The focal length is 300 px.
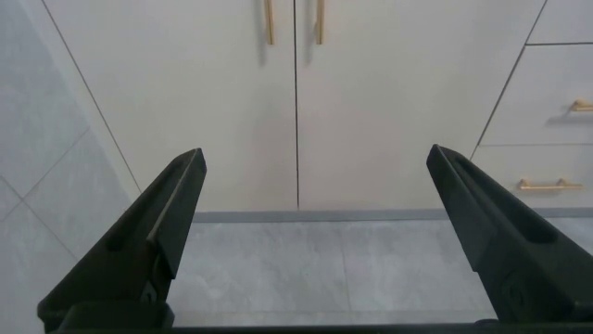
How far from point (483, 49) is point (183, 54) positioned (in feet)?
1.771

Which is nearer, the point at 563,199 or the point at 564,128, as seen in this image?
the point at 564,128

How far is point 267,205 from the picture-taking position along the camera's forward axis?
82.4cm

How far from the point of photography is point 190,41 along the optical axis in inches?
20.40

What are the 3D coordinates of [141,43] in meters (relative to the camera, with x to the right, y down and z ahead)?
(-0.266, -0.222, 0.517)

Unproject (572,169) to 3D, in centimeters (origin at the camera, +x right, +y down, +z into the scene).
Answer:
(71.4, -0.4, 75.6)

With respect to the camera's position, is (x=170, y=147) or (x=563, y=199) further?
(x=563, y=199)

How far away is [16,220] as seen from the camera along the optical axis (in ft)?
1.501

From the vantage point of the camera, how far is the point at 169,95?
58.7cm

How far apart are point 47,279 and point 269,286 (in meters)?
0.475

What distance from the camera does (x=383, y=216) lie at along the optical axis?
0.931 metres

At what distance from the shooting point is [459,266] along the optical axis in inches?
32.48

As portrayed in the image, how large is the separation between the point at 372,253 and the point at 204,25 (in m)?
0.709

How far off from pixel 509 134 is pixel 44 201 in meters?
0.936

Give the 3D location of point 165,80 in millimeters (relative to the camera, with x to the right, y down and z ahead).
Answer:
(-245, -172, 566)

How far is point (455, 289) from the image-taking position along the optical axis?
0.785 metres

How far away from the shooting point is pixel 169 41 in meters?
0.516

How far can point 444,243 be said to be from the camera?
0.878 m

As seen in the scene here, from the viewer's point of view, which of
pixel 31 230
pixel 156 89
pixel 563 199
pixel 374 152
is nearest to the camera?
pixel 31 230

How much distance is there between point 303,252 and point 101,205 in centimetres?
52.2

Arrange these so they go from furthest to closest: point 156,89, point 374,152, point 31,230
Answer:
point 374,152
point 156,89
point 31,230

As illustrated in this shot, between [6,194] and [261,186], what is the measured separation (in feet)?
1.571

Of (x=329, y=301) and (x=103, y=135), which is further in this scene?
(x=329, y=301)
